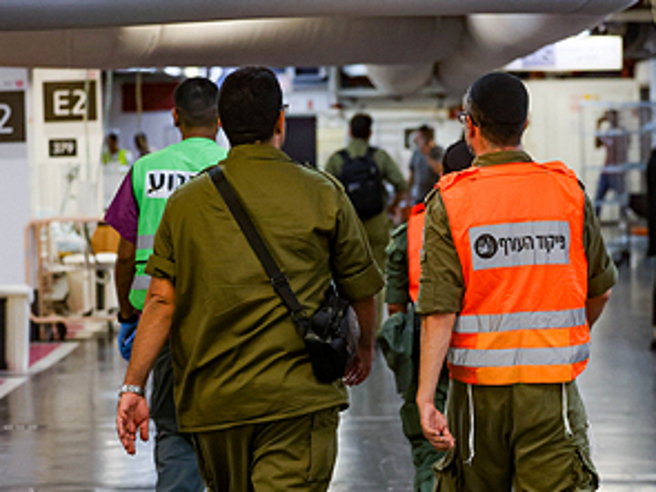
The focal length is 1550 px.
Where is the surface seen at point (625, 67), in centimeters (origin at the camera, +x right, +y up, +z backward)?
(574, 343, -2967)

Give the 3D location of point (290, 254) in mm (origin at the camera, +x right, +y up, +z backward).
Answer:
(-92, -22, -3812)

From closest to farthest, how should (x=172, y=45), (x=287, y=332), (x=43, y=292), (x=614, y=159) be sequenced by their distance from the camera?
(x=287, y=332)
(x=172, y=45)
(x=43, y=292)
(x=614, y=159)

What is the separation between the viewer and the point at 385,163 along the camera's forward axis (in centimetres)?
1128

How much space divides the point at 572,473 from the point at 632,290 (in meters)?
13.5

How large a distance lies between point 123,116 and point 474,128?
855 inches

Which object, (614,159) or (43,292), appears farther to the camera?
(614,159)

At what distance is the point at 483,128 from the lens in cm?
401

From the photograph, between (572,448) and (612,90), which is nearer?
(572,448)

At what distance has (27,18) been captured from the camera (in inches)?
297

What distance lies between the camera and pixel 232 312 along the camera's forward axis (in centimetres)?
378

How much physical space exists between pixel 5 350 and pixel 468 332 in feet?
26.6

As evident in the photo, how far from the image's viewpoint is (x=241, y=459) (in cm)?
378

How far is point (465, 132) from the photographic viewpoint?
165 inches

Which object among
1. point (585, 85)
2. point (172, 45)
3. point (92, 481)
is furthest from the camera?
point (585, 85)

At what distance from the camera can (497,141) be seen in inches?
158

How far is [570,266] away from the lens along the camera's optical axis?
155 inches

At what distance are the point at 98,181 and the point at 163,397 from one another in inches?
507

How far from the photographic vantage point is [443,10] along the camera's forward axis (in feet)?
26.6

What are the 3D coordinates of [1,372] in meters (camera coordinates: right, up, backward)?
(-2.37, -0.92, -11.43)

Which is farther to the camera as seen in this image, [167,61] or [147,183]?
[167,61]

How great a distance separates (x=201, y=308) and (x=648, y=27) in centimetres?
2272

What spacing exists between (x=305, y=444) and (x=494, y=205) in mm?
764
